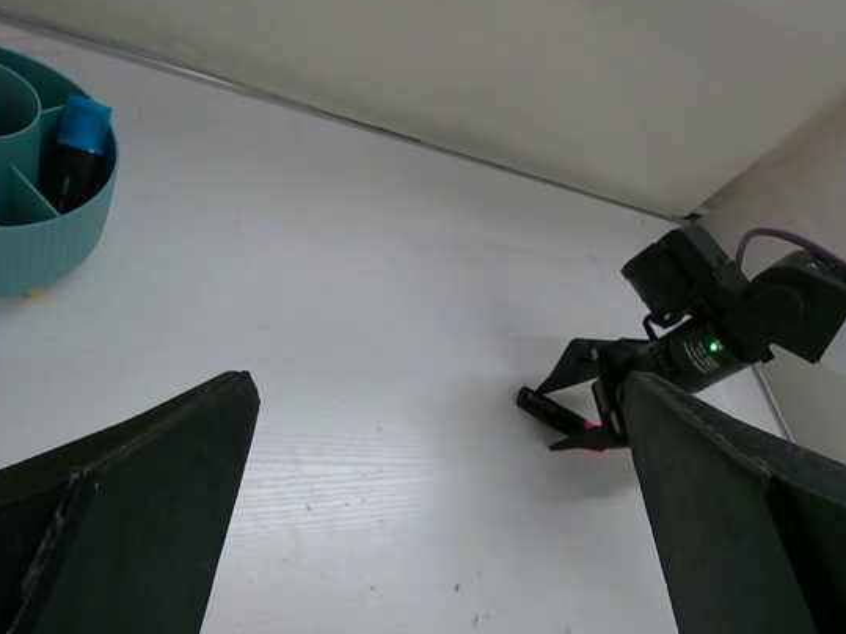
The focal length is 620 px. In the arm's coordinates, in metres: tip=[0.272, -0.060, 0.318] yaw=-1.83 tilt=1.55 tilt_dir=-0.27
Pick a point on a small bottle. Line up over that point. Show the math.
Small bottle: at (72, 165)
Where the gripper would land: (180, 620)
Gap right in the image: about -0.146 m
Gap up in the image: about 0.240 m
Image right, in the arm's axes = (cos(yaw), sin(yaw)) = (cos(-1.83), sin(-1.83)) = (-0.256, -0.967)
Image up, in the arm's axes = (-sin(yaw), cos(yaw)) = (0.967, -0.256)
Move = gap right * image right + gap up * image up = -0.146 * (-0.256, -0.967) + 0.240 * (0.967, -0.256) = (0.269, 0.080) m
Goal = tip + move = (0.272, -0.060) + (0.269, 0.080) = (0.541, 0.020) m
Length of the move = sqrt(0.269^2 + 0.080^2) = 0.281 m
Lined up before the move (within 0.02 m)? 0.281 >= 0.02, so no
